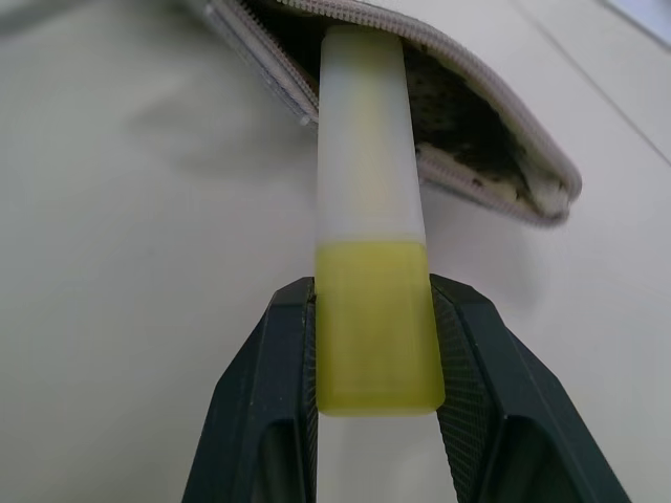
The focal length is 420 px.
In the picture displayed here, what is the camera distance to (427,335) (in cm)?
8.1

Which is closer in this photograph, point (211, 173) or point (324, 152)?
point (324, 152)

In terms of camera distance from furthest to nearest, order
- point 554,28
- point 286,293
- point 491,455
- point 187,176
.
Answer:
point 554,28, point 187,176, point 286,293, point 491,455

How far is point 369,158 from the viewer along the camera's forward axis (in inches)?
3.85

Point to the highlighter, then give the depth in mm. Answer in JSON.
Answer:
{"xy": [369, 313], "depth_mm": 83}

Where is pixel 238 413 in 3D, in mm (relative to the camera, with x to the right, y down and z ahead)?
(-13, 23, 60)

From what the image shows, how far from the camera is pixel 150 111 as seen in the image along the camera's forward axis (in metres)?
0.169

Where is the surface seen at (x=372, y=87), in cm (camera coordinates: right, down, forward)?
(1.1, -4.1, 10.3)

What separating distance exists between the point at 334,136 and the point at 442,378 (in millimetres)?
60

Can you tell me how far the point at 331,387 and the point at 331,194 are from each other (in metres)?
0.043

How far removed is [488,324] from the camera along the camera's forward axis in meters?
0.070

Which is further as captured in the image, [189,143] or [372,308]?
[189,143]

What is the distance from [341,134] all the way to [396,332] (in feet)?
0.162

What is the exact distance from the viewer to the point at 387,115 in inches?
3.99

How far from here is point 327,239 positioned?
0.299ft

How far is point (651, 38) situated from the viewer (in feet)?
0.952

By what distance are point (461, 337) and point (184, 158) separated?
0.440 ft

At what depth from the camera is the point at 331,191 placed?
96mm
